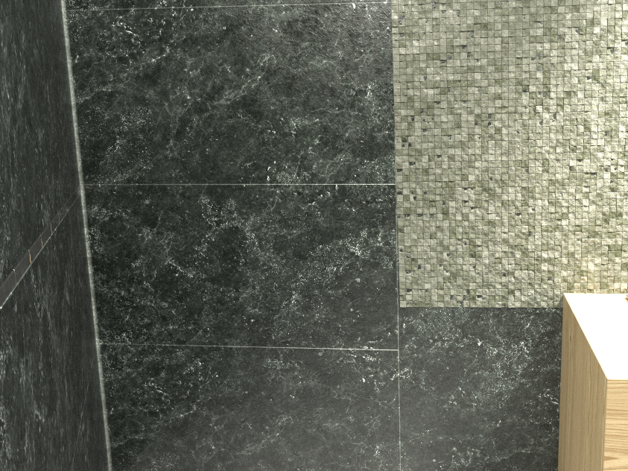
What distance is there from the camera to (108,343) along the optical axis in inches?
93.0

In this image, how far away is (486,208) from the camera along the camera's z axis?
1.97m

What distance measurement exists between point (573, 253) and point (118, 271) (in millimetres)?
1499

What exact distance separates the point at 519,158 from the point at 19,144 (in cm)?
133

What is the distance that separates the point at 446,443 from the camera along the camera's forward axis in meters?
2.17

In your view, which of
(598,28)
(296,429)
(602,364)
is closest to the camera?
(602,364)

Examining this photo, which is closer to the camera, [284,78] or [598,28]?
[598,28]

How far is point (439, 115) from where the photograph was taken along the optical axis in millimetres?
1947

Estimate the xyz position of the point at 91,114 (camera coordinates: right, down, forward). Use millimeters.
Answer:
(-708, -391, 2202)

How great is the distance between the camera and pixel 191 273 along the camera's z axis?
7.35ft

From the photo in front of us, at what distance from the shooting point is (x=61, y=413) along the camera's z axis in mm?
1492

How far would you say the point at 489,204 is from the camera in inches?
77.4

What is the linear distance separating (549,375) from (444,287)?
45cm

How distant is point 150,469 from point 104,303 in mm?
621

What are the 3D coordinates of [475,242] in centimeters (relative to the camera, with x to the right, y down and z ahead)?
(51, 2, 200)

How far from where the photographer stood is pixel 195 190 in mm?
2178

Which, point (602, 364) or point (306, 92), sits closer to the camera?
point (602, 364)

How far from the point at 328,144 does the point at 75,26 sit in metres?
0.88

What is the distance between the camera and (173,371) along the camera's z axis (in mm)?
2331

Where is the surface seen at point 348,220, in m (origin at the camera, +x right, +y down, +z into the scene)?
(0.11, -0.05, 2.08)

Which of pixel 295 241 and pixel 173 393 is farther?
pixel 173 393

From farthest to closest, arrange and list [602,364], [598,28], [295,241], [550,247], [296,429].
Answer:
[296,429]
[295,241]
[550,247]
[598,28]
[602,364]

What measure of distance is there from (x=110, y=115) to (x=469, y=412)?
1.52 metres
